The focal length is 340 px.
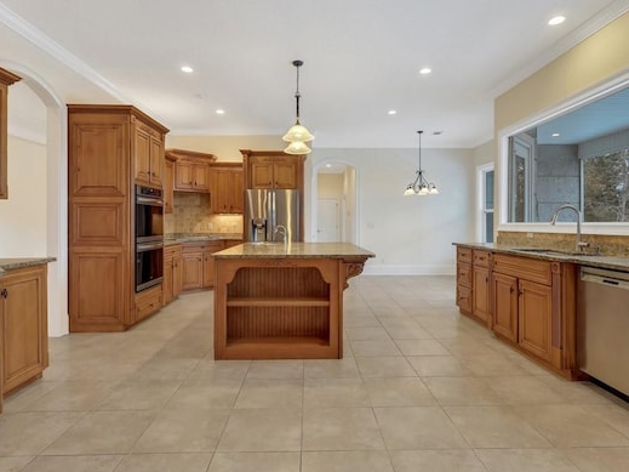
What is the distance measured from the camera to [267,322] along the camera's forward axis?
3203 mm

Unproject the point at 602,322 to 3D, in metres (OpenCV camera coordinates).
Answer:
(2.02, 0.60, 2.37)

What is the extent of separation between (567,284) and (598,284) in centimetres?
20

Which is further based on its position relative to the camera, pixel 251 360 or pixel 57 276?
pixel 57 276

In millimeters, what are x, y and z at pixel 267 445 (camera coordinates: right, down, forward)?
(-250, 1107, 1818)

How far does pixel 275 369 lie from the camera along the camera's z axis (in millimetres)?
2785

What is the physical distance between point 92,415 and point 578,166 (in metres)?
4.67

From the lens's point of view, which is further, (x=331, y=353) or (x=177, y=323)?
(x=177, y=323)

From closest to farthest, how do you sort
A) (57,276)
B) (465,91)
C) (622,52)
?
(622,52)
(57,276)
(465,91)

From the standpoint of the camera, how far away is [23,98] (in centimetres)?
476

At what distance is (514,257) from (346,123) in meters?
3.75

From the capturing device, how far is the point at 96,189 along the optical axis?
3.70 meters

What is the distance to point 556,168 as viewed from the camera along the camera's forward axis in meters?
3.73

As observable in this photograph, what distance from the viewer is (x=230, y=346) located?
300 centimetres

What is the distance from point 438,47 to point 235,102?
281 centimetres

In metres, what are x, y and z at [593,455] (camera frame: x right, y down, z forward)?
(1.42, 1.11, 1.74)

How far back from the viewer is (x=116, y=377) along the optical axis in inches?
104

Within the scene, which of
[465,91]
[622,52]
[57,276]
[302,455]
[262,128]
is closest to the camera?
[302,455]

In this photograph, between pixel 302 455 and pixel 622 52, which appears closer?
pixel 302 455

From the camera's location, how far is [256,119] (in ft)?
18.5

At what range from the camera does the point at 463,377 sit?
262cm

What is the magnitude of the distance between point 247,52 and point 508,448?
3.80 m

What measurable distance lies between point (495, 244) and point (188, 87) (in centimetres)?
437
